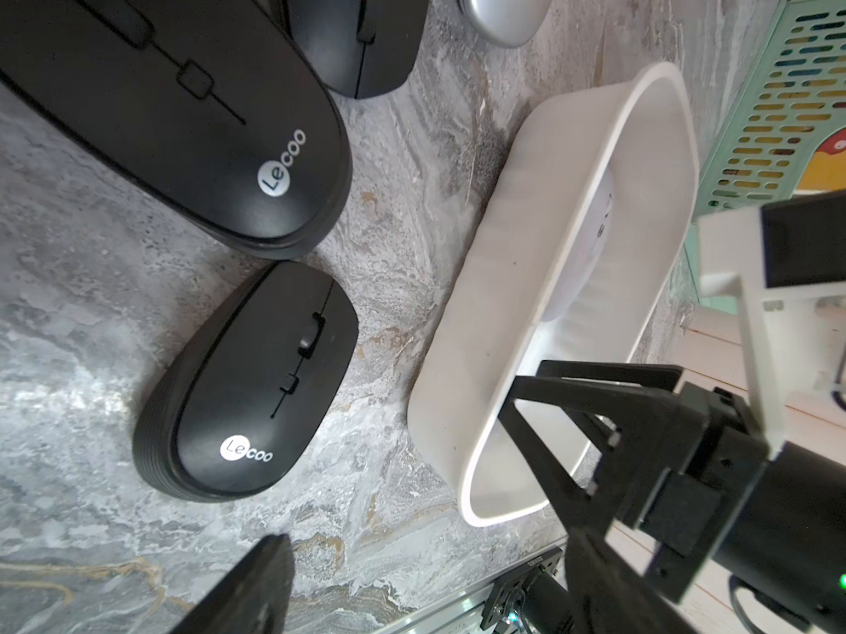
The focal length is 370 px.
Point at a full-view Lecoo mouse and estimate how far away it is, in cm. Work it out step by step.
Pixel: (235, 409)
Edges: (188, 343), (313, 433)
Apparent span = sqrt((313 - 188)^2 + (433 - 343)^2) = 154 px
Actual span ≈ 5.7 cm
Distance = focal length * actual span / apparent span = 370 * 5.7 / 154 = 13.7 cm
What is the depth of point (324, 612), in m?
0.246
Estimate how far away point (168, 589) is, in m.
0.166
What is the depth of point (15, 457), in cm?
11.6
